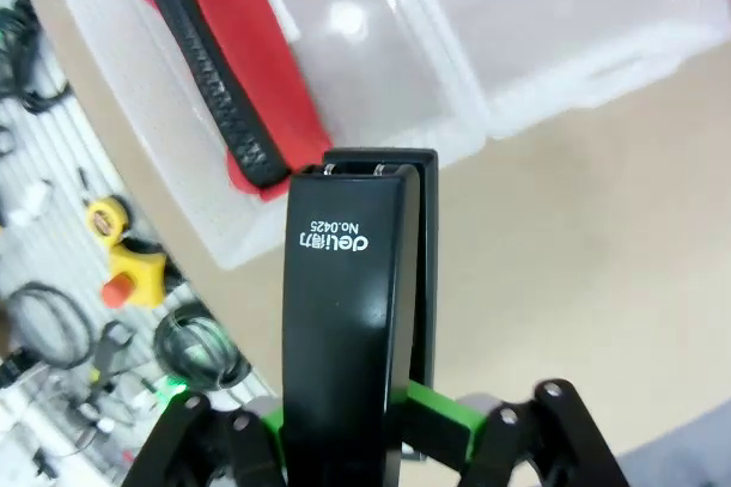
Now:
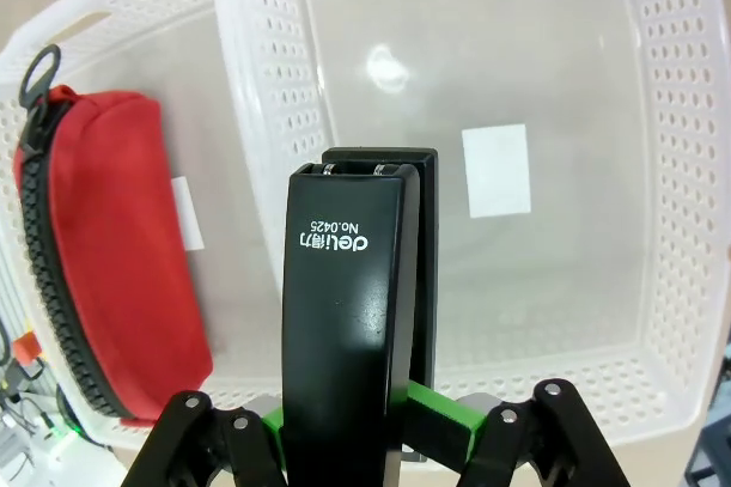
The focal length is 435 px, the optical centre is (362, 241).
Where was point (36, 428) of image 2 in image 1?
[137, 408]
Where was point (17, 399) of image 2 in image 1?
[112, 386]
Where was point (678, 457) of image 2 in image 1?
out of view
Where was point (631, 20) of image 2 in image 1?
out of view
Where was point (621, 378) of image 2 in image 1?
[667, 34]
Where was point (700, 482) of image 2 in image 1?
out of view
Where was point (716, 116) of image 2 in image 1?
out of view
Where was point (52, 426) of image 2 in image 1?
[156, 392]
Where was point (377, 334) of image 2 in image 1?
moved
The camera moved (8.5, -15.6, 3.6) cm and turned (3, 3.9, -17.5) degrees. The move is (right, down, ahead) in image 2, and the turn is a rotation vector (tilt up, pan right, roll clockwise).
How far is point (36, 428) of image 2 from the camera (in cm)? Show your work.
Same point in image 1: (137, 408)
Lens distortion: too large to triangulate
Estimated depth ≈ 59.0 cm
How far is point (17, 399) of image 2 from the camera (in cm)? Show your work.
Same point in image 1: (112, 386)
Lens distortion: too large to triangulate
Estimated depth ≈ 60.6 cm
